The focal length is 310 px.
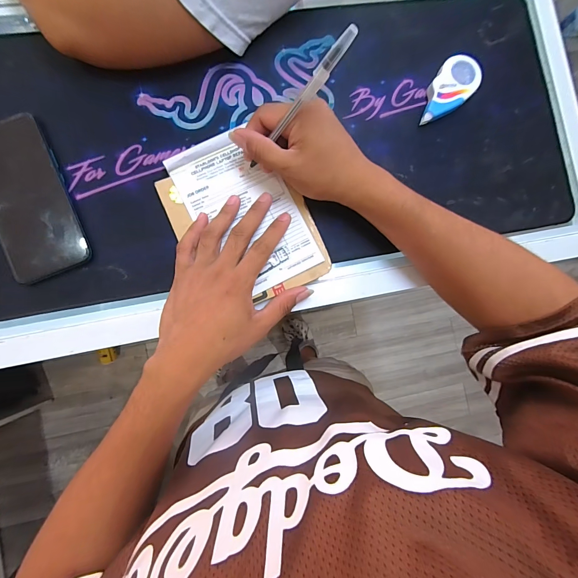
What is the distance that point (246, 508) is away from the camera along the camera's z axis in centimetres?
20.7

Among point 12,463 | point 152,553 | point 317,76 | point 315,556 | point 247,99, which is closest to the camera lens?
point 315,556

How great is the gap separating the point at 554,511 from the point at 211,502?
203 mm

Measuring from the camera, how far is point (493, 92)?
0.364 m

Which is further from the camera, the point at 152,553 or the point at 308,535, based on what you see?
the point at 152,553

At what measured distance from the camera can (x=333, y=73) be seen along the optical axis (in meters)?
0.357

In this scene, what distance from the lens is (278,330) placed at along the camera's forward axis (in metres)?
1.349

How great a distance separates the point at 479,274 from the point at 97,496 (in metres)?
0.386

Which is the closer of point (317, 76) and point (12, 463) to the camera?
point (317, 76)

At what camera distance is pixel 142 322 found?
32.9 cm

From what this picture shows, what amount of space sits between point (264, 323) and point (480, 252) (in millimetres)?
210

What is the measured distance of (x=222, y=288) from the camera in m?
0.291

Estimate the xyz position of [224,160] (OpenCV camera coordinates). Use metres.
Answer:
(-0.068, -0.136, 0.334)

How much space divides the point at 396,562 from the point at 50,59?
505 mm

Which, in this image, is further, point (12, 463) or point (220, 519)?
point (12, 463)

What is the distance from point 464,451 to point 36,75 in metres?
0.517

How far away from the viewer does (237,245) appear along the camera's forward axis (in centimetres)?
30.2

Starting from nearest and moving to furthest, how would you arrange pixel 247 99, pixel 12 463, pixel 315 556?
1. pixel 315 556
2. pixel 247 99
3. pixel 12 463

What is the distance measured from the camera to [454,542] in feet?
0.525

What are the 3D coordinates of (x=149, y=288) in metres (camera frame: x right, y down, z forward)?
(-0.145, -0.001, 0.328)

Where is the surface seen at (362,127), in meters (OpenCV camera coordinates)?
(0.083, -0.183, 0.356)

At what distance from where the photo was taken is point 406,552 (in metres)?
0.158

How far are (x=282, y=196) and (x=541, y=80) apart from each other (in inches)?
13.79
